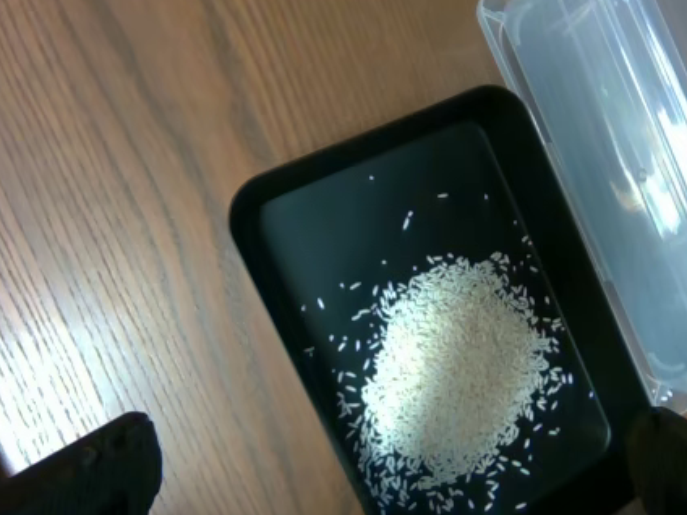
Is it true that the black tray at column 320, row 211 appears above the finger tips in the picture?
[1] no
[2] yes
2

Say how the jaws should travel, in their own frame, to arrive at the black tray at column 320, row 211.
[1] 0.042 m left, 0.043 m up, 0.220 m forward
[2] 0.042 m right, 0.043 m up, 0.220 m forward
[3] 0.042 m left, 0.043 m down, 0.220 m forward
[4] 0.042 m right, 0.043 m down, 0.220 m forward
3

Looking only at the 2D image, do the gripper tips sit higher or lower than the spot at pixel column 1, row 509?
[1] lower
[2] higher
2

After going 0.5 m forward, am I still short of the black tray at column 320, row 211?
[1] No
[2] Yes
1

